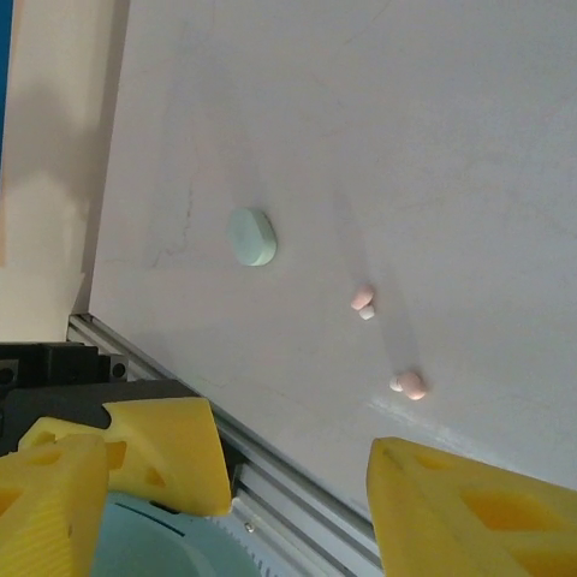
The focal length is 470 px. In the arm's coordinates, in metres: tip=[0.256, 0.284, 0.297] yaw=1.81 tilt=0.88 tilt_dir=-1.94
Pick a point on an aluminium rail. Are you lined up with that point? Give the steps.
Aluminium rail: pixel (265, 452)
Going straight down, the gripper lands at: (556, 340)
Gap right in the image: about -0.248 m
Gap up in the image: about -0.135 m
Image right, in the arm's axes = (cos(yaw), sin(yaw)) = (cos(1.81), sin(1.81)) = (-0.237, 0.972)
Image up, in the arm's axes = (-sin(yaw), cos(yaw)) = (-0.972, -0.237)
Move = gap right * image right + gap up * image up = -0.248 * (-0.237, 0.972) + (-0.135) * (-0.972, -0.237) = (0.190, -0.209) m
Goal = tip + move = (0.256, 0.284) + (0.190, -0.209) = (0.446, 0.075) m
Distance to move = sqrt(0.190^2 + (-0.209)^2) = 0.282 m
Lined up (within 0.02 m)? 0.282 >= 0.02, so no
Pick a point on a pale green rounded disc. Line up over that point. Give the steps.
Pale green rounded disc: pixel (254, 236)
Going straight down, the gripper lands at: (556, 340)
Gap right in the image: about -0.237 m
Gap up in the image: about 0.080 m
Image right, in the arm's axes = (cos(yaw), sin(yaw)) = (cos(1.81), sin(1.81)) = (-0.237, 0.972)
Image up, in the arm's axes = (-sin(yaw), cos(yaw)) = (-0.972, -0.237)
Move = gap right * image right + gap up * image up = -0.237 * (-0.237, 0.972) + 0.080 * (-0.972, -0.237) = (-0.022, -0.249) m
Goal = tip + move = (0.256, 0.284) + (-0.022, -0.249) = (0.234, 0.035) m
Distance to move = sqrt((-0.022)^2 + (-0.249)^2) = 0.250 m
Lined up before the move (within 0.02 m)? 0.250 >= 0.02, so no
